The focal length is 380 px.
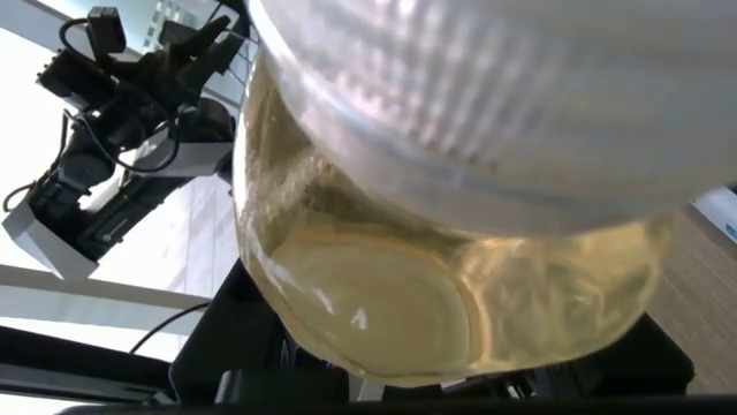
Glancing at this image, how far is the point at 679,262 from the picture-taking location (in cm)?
29.7

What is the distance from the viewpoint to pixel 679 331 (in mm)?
284

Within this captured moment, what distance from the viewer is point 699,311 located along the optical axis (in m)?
0.28

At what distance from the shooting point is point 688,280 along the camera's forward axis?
0.951ft

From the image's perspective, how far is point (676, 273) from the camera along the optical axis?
29.7 centimetres

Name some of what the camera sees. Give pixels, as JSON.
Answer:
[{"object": "bottle", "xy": [462, 231]}]

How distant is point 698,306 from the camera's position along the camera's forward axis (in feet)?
0.92

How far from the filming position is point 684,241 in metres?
0.30

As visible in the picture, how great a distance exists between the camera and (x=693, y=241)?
295mm
